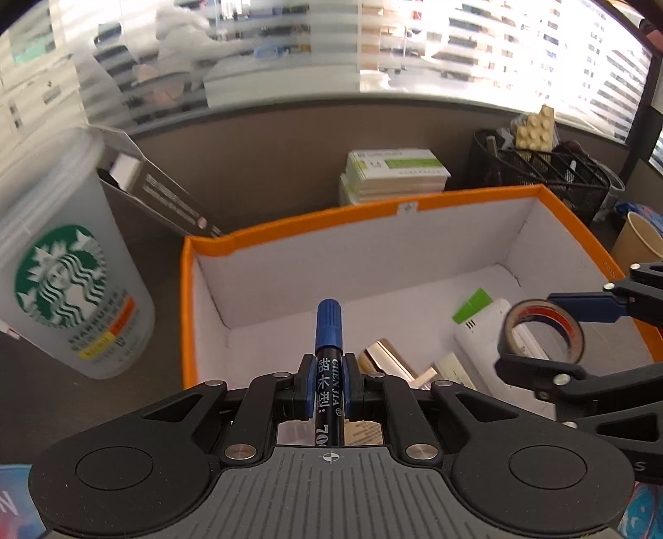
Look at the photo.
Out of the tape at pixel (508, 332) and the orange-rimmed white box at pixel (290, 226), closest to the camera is the tape.
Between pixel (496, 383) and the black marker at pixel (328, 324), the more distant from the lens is pixel (496, 383).
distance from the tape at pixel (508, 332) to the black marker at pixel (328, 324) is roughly 101 mm
